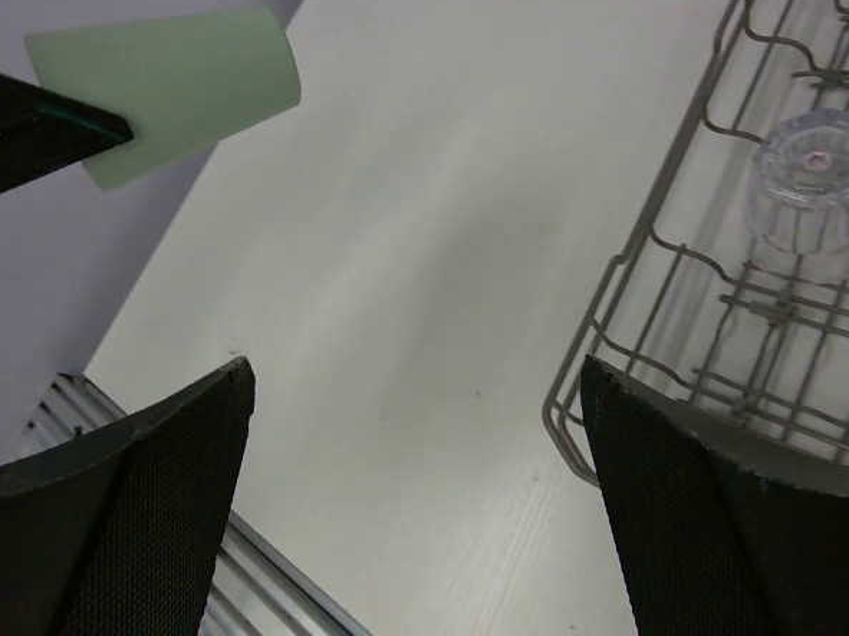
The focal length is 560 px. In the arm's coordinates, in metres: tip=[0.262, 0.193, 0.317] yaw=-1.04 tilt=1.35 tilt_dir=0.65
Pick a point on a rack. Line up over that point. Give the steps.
Rack: pixel (773, 349)
Going straight down, the gripper lands at: (617, 493)
Offset right in the picture ≈ 0.117 m
Offset up in the picture ≈ 0.084 m
Picture right, in the arm's axes = (cos(yaw), sin(yaw)) = (cos(-1.04), sin(-1.04)) = (0.506, -0.862)
Picture up, in the arm's axes = (-sin(yaw), cos(yaw)) = (0.862, 0.506)
Move = offset right × picture right + offset up × picture up = 0.117 × (0.506, -0.862) + 0.084 × (0.862, 0.506) = (0.132, -0.058) m
New position = tip + move = (0.262, 0.193) + (0.132, -0.058) = (0.394, 0.135) m
Length of the move = √(0.132² + (-0.058)²) = 0.144 m
Lined up before the move (within 0.02 m)? 0.144 ≥ 0.02, so no
